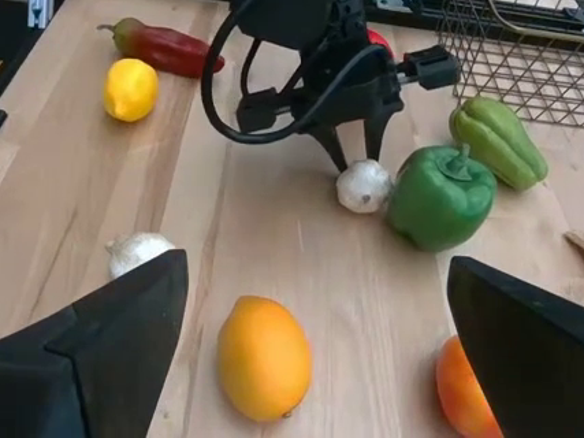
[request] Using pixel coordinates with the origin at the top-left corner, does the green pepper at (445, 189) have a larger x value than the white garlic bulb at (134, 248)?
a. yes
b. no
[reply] a.
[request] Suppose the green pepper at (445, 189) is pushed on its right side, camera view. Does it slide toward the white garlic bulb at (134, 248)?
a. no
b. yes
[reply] b.
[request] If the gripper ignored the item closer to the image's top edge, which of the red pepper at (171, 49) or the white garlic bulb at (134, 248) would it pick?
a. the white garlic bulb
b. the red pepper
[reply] a.
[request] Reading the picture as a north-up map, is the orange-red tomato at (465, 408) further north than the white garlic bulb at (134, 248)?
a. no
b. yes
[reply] a.
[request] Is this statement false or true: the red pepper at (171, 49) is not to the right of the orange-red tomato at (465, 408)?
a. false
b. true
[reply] b.
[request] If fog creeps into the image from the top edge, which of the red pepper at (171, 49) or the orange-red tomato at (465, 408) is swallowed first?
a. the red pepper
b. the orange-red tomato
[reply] a.
